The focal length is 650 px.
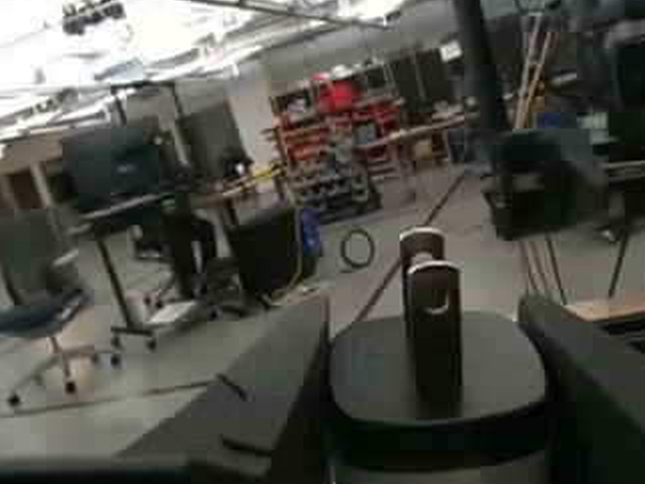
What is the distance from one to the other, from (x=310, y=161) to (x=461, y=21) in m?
4.277

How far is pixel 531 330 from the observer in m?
0.094

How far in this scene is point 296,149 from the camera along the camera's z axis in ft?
17.302

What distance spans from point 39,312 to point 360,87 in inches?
114.18

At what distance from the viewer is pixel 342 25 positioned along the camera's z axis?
17.215 ft

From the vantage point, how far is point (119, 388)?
11.800ft

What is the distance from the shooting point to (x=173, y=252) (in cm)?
427.7

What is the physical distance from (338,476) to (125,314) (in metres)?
4.207

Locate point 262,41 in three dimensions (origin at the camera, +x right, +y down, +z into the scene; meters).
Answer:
(-0.483, -1.637, 5.269)

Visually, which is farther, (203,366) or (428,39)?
(428,39)

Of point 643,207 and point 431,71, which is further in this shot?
point 431,71

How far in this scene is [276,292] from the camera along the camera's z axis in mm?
4345

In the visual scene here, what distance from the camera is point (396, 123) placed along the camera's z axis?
207.99 inches

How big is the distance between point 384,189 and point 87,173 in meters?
2.351

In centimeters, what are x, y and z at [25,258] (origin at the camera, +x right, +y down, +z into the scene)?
(-174.3, 8.9, 398.1)

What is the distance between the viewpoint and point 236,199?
15.656ft

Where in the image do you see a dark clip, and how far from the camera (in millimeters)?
(426, 392), 81 millimeters

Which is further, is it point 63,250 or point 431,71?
point 431,71
